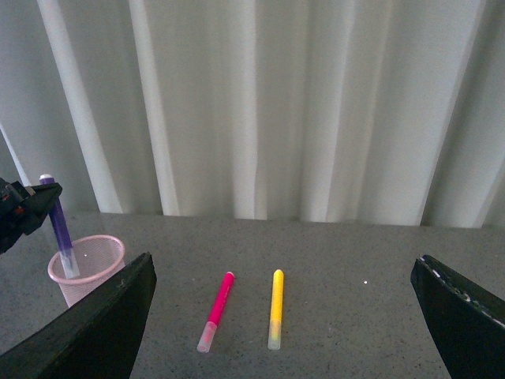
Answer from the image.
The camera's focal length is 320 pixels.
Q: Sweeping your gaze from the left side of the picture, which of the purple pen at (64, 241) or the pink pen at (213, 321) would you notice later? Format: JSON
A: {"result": "the pink pen"}
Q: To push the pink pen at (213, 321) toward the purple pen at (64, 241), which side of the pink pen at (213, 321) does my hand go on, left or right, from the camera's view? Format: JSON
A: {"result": "right"}
